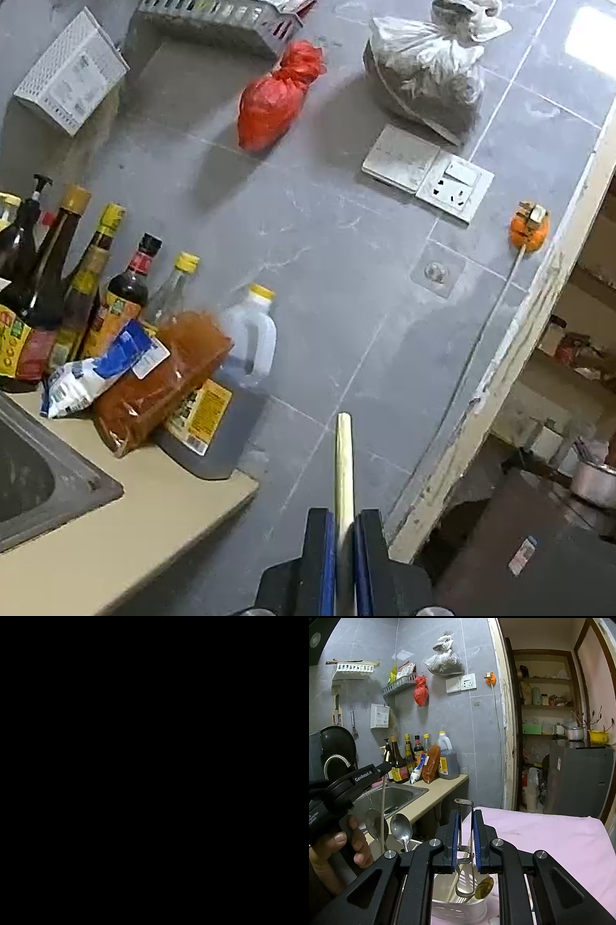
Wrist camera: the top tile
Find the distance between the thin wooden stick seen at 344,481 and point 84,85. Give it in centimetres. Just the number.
72

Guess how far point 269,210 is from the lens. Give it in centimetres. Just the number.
73

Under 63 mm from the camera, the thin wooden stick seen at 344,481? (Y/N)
N

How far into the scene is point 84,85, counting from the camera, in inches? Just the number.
25

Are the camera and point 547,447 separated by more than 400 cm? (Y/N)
N

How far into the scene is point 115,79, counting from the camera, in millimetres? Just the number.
677

